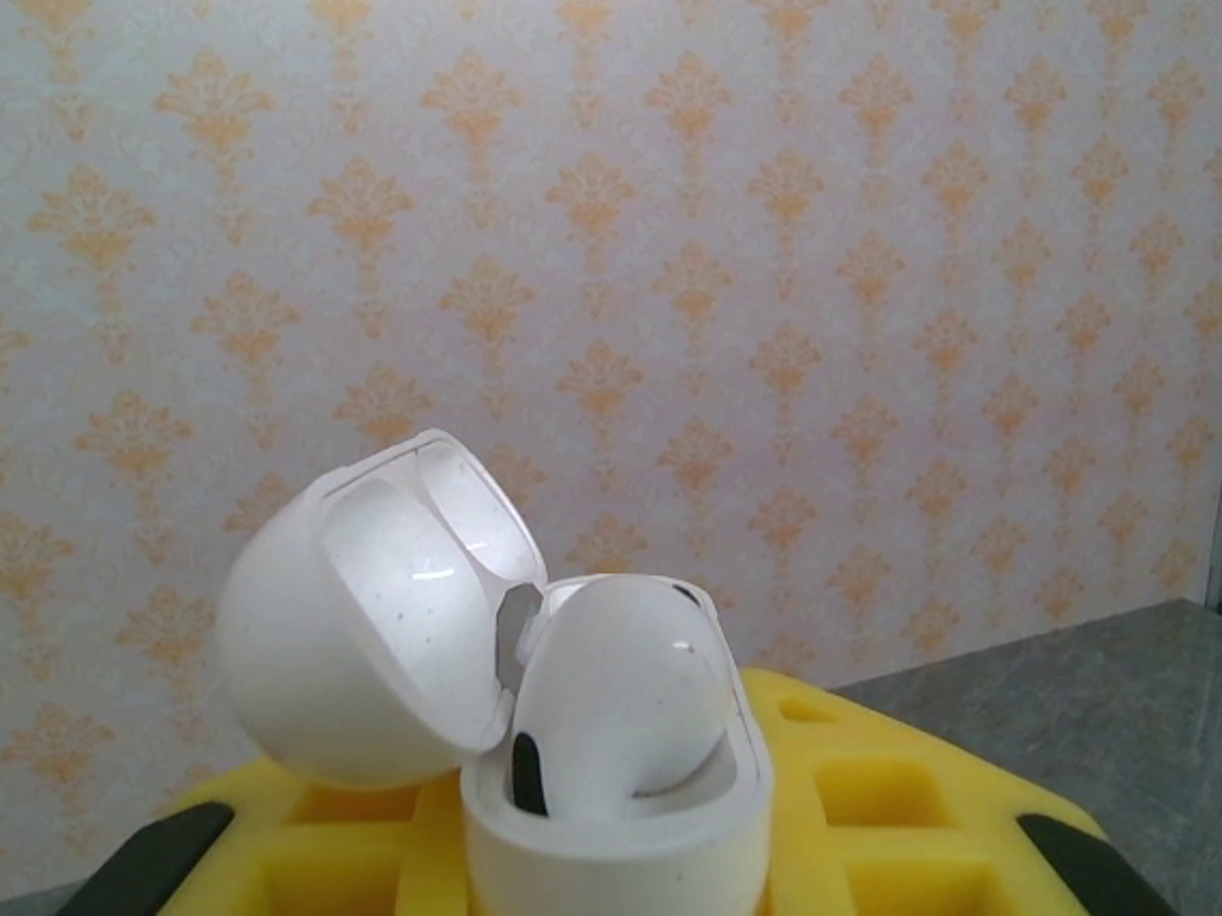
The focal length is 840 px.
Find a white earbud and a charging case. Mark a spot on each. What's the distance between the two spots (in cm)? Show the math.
White earbud: pixel (628, 685), depth ~ 6.4 cm
Charging case: pixel (371, 660), depth ~ 5.6 cm
Gap across the image ~ 1.8 cm
Depth gap = 6.4 - 5.6 = 0.8 cm
Total distance = sqrt(gap across the image**2 + depth gap**2) = sqrt(1.8**2 + 0.8**2) = 2.0 cm
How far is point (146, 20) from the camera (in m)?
0.45
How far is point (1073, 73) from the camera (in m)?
0.64
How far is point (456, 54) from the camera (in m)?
0.50
